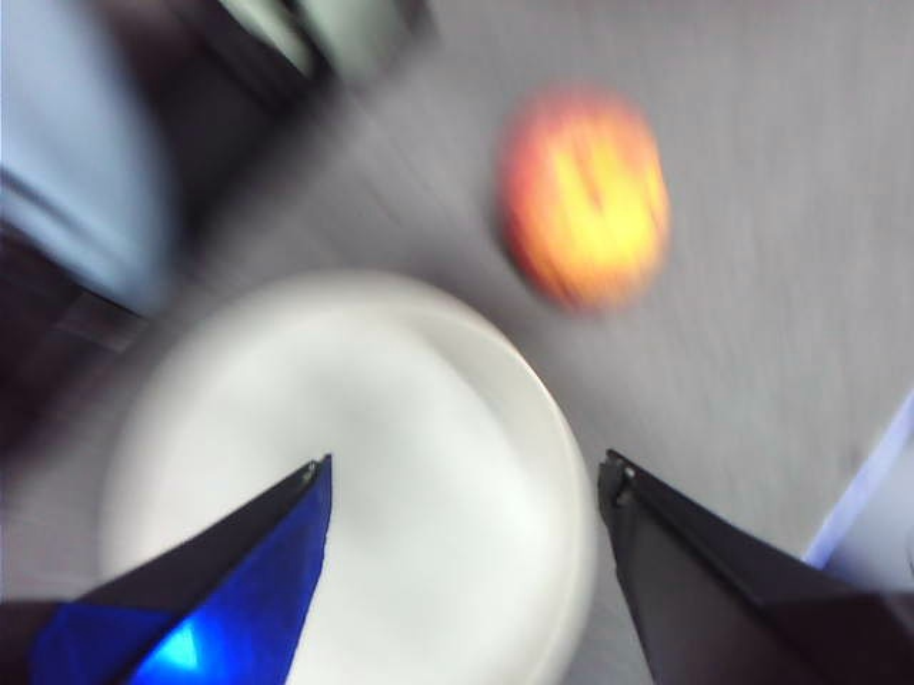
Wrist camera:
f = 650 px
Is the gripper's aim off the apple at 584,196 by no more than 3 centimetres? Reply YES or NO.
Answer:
NO
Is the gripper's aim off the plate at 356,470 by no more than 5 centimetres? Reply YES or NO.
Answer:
NO
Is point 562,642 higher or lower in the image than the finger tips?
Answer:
lower
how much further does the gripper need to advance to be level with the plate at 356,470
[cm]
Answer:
14.4 centimetres
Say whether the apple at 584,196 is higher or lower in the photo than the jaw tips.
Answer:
higher
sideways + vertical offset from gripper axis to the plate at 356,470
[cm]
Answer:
left by 5.1 centimetres, down by 8.8 centimetres
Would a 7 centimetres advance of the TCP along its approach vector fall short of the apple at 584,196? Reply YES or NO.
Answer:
YES
